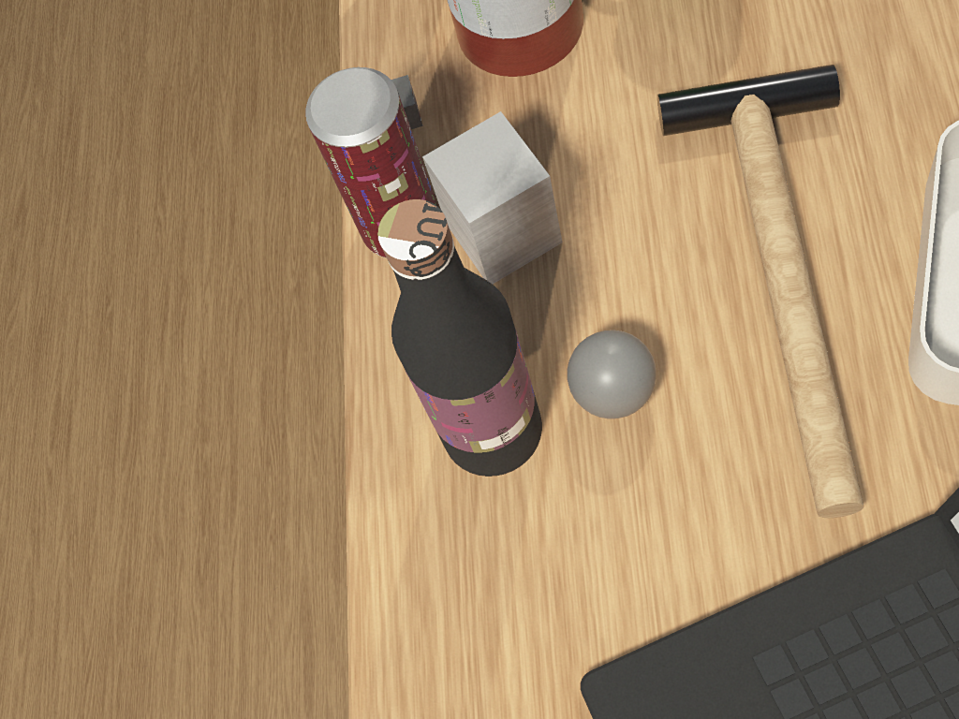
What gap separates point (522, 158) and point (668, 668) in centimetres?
29.6

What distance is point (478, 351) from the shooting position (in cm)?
59.2

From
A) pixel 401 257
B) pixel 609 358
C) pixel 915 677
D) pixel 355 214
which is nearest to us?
pixel 401 257

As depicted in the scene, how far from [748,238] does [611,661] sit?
0.273m

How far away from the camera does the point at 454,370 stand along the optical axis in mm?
596

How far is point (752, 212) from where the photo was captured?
29.64 inches

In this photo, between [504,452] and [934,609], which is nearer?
[934,609]

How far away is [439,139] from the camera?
830 millimetres

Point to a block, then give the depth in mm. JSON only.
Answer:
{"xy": [494, 198], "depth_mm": 714}

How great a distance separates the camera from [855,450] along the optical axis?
697mm

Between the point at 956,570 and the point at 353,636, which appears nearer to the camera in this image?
the point at 956,570

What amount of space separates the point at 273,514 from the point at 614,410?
0.976 metres

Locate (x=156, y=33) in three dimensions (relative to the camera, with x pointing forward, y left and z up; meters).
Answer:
(1.969, 0.509, 0.515)

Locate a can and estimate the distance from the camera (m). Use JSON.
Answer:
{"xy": [367, 146], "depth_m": 0.681}

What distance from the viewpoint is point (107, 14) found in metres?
2.003

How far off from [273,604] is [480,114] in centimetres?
88.9

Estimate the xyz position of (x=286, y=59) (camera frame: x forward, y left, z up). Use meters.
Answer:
(1.906, 0.296, 0.459)

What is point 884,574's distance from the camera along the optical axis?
65.5 cm

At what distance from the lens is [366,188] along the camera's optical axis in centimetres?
71.7
